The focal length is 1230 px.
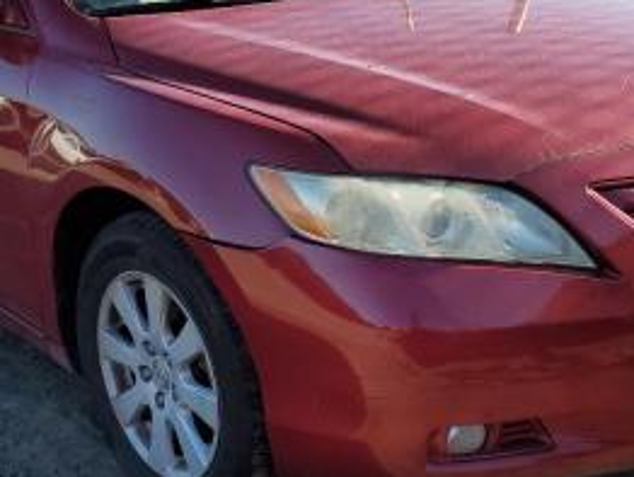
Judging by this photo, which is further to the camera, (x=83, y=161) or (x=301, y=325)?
(x=83, y=161)

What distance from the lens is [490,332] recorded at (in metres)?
2.36

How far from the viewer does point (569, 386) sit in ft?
7.86

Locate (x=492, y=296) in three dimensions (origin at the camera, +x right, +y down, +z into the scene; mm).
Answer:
(336, 111, 2359)

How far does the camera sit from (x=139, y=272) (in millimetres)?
2864

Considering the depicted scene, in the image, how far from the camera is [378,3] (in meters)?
3.33

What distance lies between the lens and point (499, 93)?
2648 mm

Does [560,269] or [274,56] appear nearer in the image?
[560,269]

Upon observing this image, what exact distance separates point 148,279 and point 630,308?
1097mm

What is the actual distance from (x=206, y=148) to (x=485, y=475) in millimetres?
892

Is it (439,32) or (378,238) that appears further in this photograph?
(439,32)

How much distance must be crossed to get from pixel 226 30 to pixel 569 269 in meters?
1.16

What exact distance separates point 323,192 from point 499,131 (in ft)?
1.25

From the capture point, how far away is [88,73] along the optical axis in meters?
3.00

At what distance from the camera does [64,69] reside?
3081 mm

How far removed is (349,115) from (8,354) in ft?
6.55

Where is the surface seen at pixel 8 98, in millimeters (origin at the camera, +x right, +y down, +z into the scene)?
(-806, -367, 3241)

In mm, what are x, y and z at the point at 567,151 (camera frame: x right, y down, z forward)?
(502, -175, 2457)

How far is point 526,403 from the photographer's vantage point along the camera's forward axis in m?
2.40

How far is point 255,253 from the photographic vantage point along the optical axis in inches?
99.3

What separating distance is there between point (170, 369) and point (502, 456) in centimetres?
85
